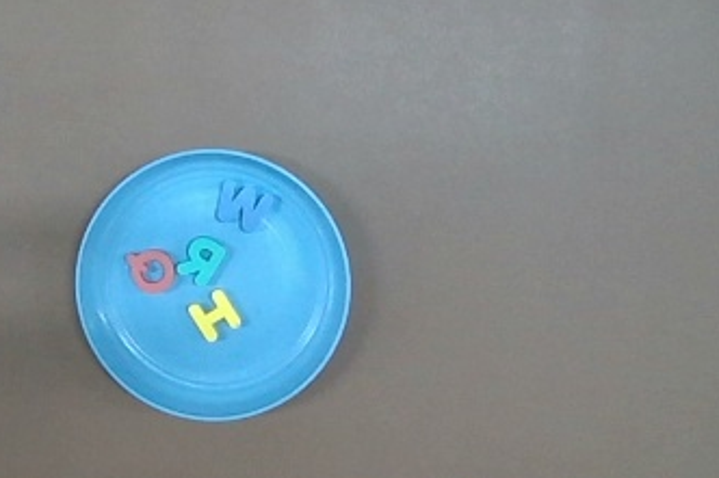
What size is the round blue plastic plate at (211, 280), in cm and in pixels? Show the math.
Real span ~ 19.7 cm
Opposite edges: (76, 284), (349, 284)
Span in the image = 349 - 76 = 273 px
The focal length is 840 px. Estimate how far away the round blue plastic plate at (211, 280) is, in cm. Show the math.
Depth = focal length * real span / span in the image = 840 * 19.7 / 273 = 60.6 cm
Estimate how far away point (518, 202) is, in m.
0.610
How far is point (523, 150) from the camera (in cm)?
60.7
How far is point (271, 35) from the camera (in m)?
0.609
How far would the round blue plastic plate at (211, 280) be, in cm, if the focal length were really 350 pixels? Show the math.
Depth = focal length * real span / span in the image = 350 * 19.7 / 273 = 25.3 cm
